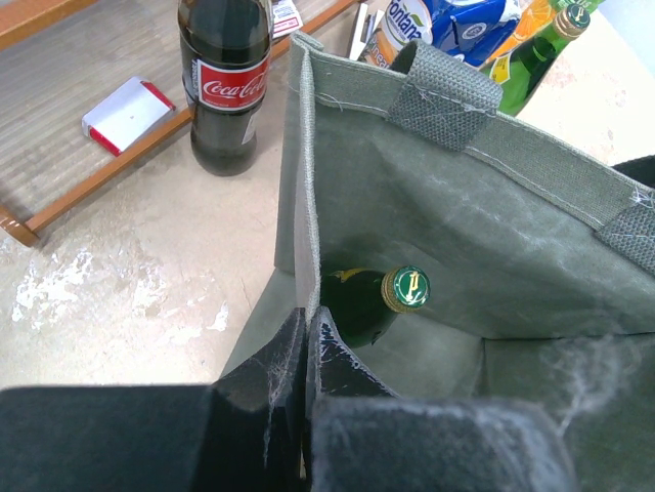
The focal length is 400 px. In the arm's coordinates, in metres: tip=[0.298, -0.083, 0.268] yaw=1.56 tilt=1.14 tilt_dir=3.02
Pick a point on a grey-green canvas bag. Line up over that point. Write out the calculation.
Grey-green canvas bag: at (481, 196)
Going straight down, the gripper lands at: (310, 316)
Gap right in the picture ≈ 0.093 m
Gap up in the picture ≈ 0.068 m
Picture right, in the arm's axes = (cos(yaw), sin(yaw)) = (cos(1.56), sin(1.56)) = (0.011, 1.000)
Picture up, in the arm's axes = (-sin(yaw), cos(yaw)) = (-1.000, 0.011)
Move = gap right × picture right + gap up × picture up = 0.093 × (0.011, 1.000) + 0.068 × (-1.000, 0.011) = (-0.067, 0.094) m
New position = tip + move = (0.298, -0.083) + (-0.067, 0.094) = (0.231, 0.011) m
Length of the move = √((-0.067)² + 0.094²) = 0.115 m
Already lined up (within 0.02 m)? 0.115 ≥ 0.02, so no
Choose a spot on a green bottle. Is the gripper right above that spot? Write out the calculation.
Green bottle: at (368, 308)
Going straight down, the gripper lands at: (310, 316)
Gap right in the picture ≈ 0.063 m
Gap up in the picture ≈ 0.023 m
Picture right, in the arm's axes = (cos(yaw), sin(yaw)) = (cos(1.56), sin(1.56)) = (0.011, 1.000)
Picture up, in the arm's axes = (-sin(yaw), cos(yaw)) = (-1.000, 0.011)
Move = gap right × picture right + gap up × picture up = 0.063 × (0.011, 1.000) + 0.023 × (-1.000, 0.011) = (-0.022, 0.063) m
New position = tip + move = (0.298, -0.083) + (-0.022, 0.063) = (0.276, -0.020) m
Length of the move = √((-0.022)² + 0.063²) = 0.067 m
Lined up (within 0.02 m)? 0.067 ≥ 0.02, so no
